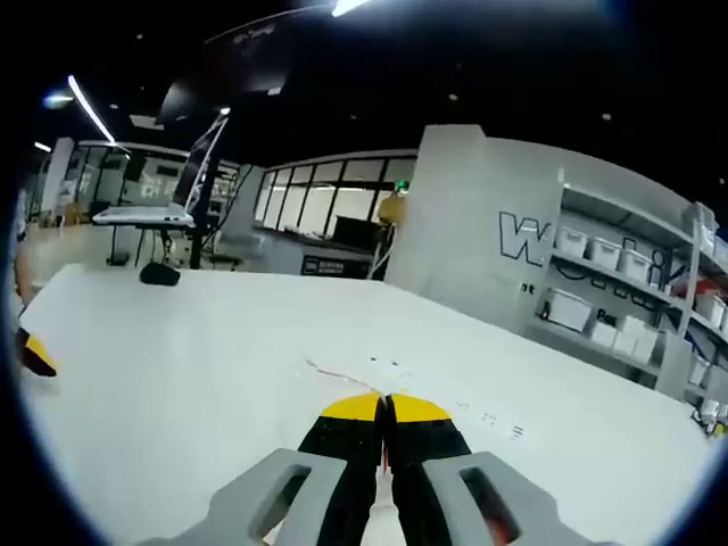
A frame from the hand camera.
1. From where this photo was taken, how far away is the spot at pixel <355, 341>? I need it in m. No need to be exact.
Roughly 0.40 m
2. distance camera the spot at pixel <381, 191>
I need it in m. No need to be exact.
Roughly 3.65 m
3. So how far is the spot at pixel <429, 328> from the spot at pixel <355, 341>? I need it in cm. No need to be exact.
Roughly 25 cm
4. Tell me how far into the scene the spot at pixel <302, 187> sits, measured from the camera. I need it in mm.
Roughly 4671 mm
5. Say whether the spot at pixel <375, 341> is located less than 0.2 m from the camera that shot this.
No
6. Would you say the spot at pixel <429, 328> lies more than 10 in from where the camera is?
Yes
